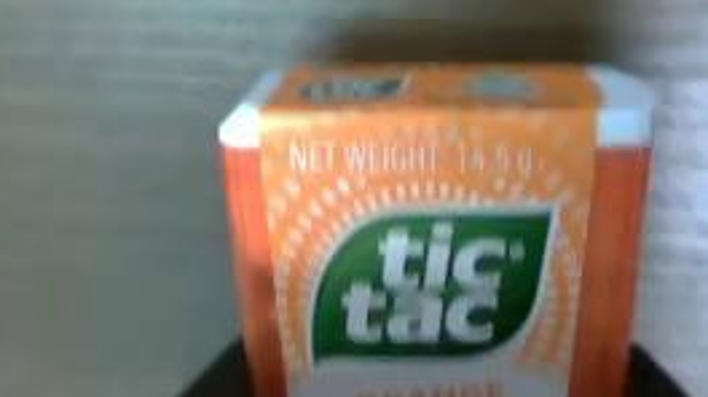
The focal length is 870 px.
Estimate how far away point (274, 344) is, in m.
0.079
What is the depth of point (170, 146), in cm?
11.0
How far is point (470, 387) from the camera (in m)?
0.079
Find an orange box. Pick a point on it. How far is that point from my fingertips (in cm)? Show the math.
Where the fingertips would meet: pixel (423, 396), depth ≈ 9.6 cm
Orange box: pixel (435, 183), depth ≈ 7.4 cm
Ahead = object depth − fingertip depth = 7.4 − 9.6 = -2.2 cm
Right of the fingertips ≈ 0.1 cm
Down from the fingertips ≈ -2.6 cm
Total distance = √(ahead² + right² + down²) = √((-2.2)² + 0.1² + (-2.6)²) = 3.4 cm
